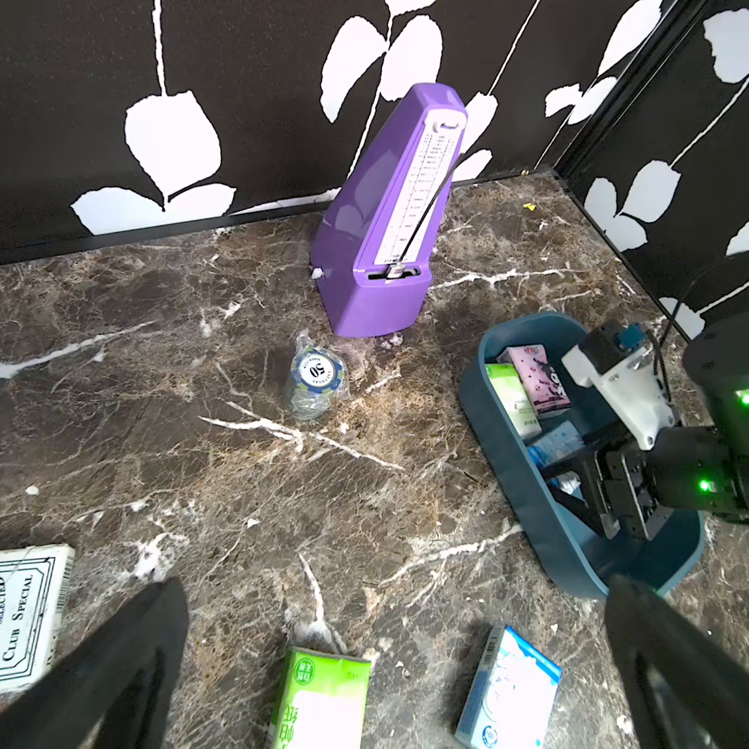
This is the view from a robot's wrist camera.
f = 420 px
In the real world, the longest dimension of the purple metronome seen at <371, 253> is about 0.199 m.
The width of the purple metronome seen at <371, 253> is 0.095 m.
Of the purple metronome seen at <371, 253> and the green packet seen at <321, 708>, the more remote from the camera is the purple metronome.
